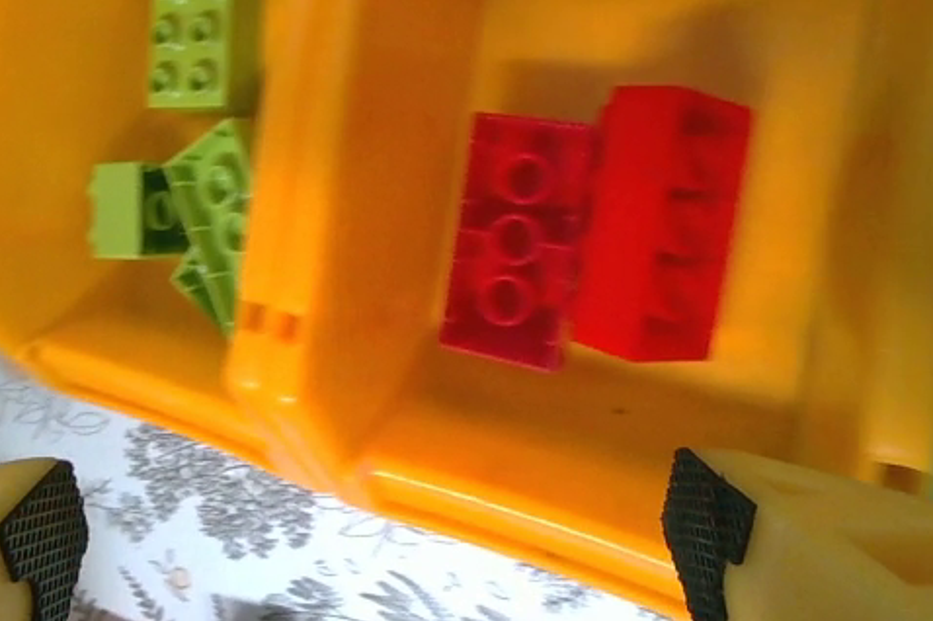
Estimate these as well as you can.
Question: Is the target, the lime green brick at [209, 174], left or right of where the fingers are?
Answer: left

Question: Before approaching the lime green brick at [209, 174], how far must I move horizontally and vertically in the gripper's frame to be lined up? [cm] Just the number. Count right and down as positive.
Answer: (-4.8, 2.2)

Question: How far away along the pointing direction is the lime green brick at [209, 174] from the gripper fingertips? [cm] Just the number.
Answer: 15.0

